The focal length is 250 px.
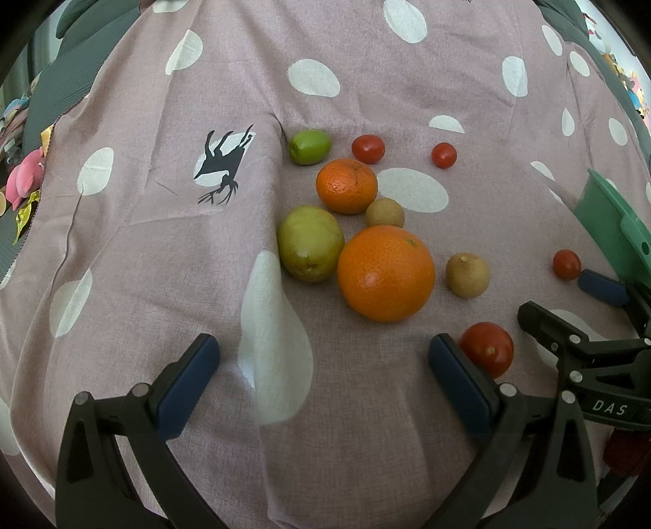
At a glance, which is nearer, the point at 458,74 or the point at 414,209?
the point at 414,209

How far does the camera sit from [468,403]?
66 mm

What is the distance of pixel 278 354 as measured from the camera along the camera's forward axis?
7.9 centimetres

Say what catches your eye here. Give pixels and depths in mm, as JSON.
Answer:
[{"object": "tomato", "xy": [487, 349], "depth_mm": 84}, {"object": "big orange", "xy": [386, 273], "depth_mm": 95}, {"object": "smaller orange", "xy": [347, 185], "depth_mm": 149}, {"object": "lime-green fruit", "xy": [310, 146], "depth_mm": 200}, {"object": "green fruit", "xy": [310, 250], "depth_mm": 114}]

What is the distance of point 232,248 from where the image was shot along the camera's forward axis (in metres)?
0.133

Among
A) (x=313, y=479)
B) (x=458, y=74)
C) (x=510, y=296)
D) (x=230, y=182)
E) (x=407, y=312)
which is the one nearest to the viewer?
(x=313, y=479)

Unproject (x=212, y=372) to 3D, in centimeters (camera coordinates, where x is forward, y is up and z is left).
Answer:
(9.4, -4.6, 4.9)

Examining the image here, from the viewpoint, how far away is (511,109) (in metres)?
0.255

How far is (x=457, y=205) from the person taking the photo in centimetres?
19.1

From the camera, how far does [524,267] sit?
148 mm

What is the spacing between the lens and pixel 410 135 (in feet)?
0.766

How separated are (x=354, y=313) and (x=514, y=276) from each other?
125mm

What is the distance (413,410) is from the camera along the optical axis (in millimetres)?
86

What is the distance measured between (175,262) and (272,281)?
85mm

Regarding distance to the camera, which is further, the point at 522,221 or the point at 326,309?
the point at 522,221

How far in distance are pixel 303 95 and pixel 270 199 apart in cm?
17.6

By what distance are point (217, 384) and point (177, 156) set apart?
0.736 ft

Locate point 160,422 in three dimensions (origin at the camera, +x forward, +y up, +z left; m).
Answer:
(0.052, -0.047, 0.050)
